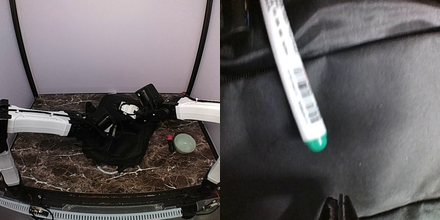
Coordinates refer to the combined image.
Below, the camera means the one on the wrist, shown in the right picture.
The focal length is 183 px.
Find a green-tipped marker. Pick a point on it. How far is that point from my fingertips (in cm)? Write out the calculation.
Where the fingertips would meet: at (338, 203), depth ≈ 9.2 cm
Green-tipped marker: at (291, 68), depth ≈ 7.5 cm
Forward = object depth − fingertip depth = 7.5 − 9.2 = -1.7 cm
Right of the fingertips ≈ -2.1 cm
Down from the fingertips ≈ -7.0 cm
Distance = √(forward² + right² + down²) = √((-1.7)² + (-2.1)² + (-7.0)²) = 7.5 cm
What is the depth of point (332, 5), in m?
0.09
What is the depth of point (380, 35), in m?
0.09
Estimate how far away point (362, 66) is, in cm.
9.1
